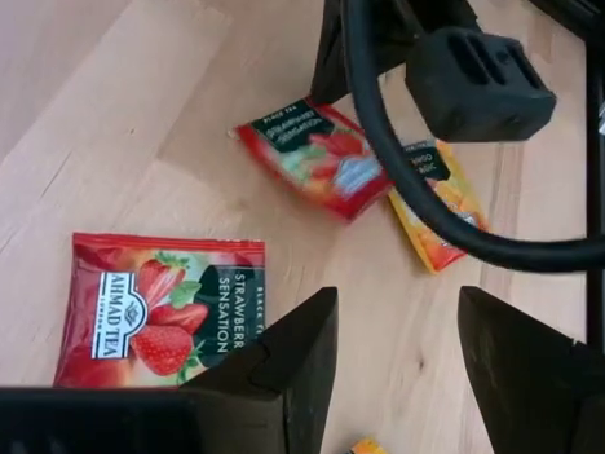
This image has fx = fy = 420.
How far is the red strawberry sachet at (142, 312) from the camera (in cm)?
16.1
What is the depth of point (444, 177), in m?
0.26
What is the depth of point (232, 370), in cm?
6.3
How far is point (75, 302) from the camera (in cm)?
15.8
